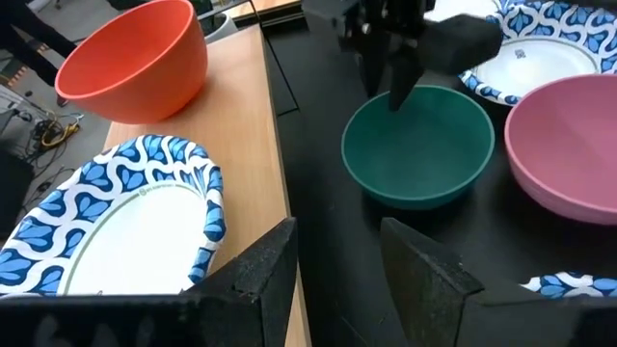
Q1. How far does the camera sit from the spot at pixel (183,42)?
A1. 27.5 cm

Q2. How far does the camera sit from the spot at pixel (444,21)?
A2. 22.8 cm

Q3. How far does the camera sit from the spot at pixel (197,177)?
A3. 22.6 cm

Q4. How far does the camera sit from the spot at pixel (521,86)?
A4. 40.1 cm

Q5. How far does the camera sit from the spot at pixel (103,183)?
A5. 25.5 cm

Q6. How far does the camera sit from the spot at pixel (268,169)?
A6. 25.1 cm

